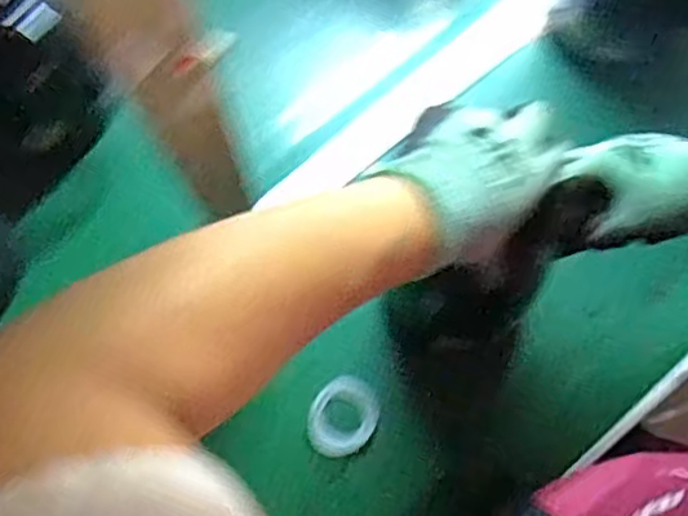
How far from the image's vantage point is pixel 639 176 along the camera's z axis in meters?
0.516

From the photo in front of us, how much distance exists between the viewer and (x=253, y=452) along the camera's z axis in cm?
71.4

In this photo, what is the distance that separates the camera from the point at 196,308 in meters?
0.278

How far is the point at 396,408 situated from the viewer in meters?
0.735

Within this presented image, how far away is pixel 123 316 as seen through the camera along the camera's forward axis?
263mm

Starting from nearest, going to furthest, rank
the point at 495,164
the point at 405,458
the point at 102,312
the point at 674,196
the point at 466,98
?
the point at 102,312 < the point at 495,164 < the point at 674,196 < the point at 405,458 < the point at 466,98

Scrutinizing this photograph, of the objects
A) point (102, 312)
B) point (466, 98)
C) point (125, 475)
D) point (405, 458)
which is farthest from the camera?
point (466, 98)

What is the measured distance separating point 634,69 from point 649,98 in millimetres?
43

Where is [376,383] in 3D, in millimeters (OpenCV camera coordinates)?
(30, 118, 734)

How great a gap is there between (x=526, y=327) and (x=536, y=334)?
13 millimetres

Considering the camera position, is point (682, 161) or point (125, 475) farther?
point (682, 161)

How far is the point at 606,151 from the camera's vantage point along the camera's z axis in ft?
1.735

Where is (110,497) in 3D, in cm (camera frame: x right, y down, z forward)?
(-5.7, 5.9, 19.1)

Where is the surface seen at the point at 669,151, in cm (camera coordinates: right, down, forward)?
(21.7, -7.1, 52.2)

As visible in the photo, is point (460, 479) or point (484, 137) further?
point (460, 479)

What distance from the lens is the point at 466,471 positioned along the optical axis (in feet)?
2.410

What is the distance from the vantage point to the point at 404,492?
2.379 feet

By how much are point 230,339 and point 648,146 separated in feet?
1.197

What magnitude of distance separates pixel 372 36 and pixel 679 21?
318 millimetres

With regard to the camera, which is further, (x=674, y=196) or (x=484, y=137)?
(x=674, y=196)

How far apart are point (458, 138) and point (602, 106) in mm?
451

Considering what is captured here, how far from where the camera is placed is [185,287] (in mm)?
281

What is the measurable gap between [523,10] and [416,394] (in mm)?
423
